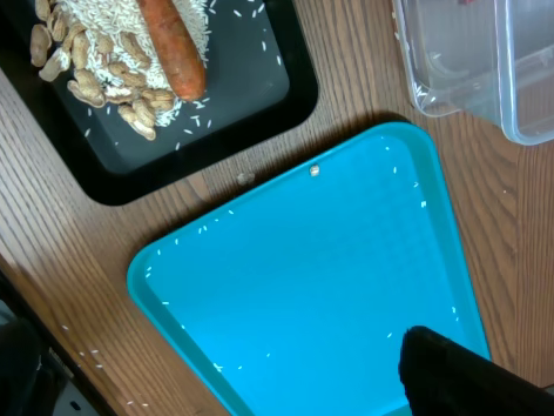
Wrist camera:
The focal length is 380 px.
Operator: What's the z-distance of the black tray located at <262, 88> from the camera in centimeters? Just the number.
Robot: 29.8
Operator: Gripper-to-black tray located at <262, 88> alignment offset, please. Give it in centimeters.
Robot: right by 3.3, up by 2.3
Operator: What is the forward (approach-axis) distance from the jaw tips to the carrot located at <176, 51> in centimeters? Just the number.
Robot: 19.9
Operator: Tell the distance of the fingers tips to the teal tray located at <283, 290>. Give it in centimeters. Just the number.
Robot: 30.8
Operator: How far do I need to slide sideways to line up with the carrot located at <176, 51> in centimeters?
Robot: left by 2.9
